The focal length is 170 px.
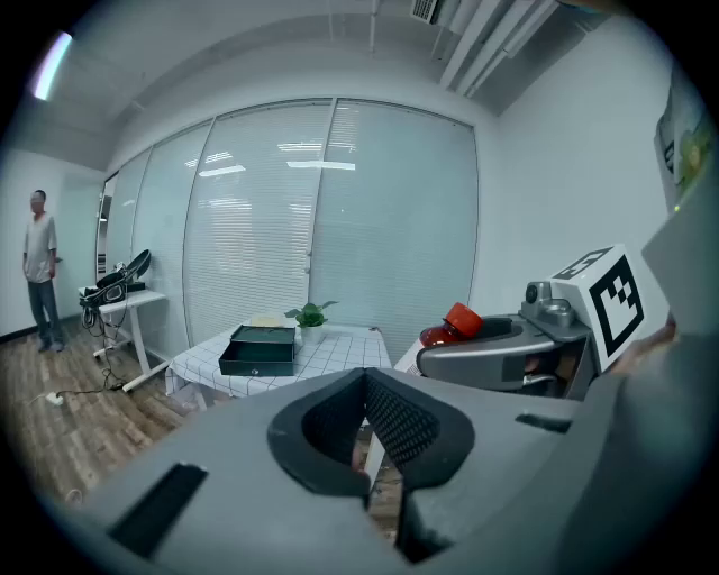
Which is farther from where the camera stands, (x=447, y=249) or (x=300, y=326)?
(x=447, y=249)

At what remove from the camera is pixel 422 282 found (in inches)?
40.74

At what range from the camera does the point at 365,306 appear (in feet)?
3.432

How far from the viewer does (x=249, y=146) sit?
0.906m

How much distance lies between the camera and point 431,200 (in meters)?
0.978

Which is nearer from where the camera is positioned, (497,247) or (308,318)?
(308,318)

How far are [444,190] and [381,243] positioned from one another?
56.9cm

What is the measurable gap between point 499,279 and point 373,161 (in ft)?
3.420

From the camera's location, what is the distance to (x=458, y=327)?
5.03 inches

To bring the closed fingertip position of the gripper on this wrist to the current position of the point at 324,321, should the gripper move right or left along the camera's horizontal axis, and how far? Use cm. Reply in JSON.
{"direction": "left", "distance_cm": 17.8}

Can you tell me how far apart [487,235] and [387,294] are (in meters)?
0.761

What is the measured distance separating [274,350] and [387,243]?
82.2cm

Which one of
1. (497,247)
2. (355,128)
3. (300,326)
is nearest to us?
(300,326)

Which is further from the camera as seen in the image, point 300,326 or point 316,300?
point 316,300

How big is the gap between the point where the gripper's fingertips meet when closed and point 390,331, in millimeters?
996

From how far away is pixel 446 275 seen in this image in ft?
3.391

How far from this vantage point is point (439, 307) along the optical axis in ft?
3.453

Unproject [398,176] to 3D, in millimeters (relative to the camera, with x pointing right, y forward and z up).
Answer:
(237, 959, 702)

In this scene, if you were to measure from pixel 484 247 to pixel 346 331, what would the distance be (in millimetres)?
1019

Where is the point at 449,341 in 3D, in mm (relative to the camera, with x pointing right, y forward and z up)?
(75, 130, -47)

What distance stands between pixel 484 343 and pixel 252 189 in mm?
1384

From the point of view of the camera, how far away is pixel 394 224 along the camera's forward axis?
0.993m

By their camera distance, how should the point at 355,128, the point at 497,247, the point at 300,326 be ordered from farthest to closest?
1. the point at 355,128
2. the point at 497,247
3. the point at 300,326

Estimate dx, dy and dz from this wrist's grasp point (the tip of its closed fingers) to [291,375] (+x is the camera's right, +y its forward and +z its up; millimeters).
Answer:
(-234, 383, -237)

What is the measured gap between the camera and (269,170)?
93.7 cm

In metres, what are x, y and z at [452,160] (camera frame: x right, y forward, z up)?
(0.638, 0.942, 0.890)

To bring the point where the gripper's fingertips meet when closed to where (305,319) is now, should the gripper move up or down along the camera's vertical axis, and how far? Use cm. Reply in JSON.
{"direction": "down", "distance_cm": 9.0}
